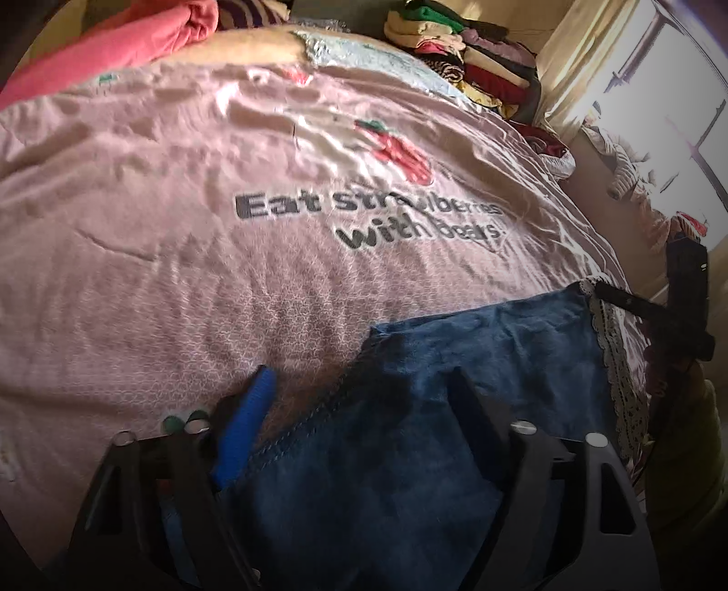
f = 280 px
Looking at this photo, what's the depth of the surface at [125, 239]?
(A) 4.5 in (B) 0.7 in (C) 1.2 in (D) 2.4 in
A
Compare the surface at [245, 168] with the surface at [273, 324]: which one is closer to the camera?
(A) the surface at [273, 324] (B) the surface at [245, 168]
A
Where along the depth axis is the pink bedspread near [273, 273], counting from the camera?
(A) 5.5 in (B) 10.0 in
A
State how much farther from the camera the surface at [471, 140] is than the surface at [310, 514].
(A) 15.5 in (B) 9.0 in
B
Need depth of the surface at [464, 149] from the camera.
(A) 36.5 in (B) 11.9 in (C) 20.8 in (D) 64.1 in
B
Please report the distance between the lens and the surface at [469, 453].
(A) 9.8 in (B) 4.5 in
B
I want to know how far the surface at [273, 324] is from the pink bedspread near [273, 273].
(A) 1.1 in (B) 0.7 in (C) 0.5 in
A
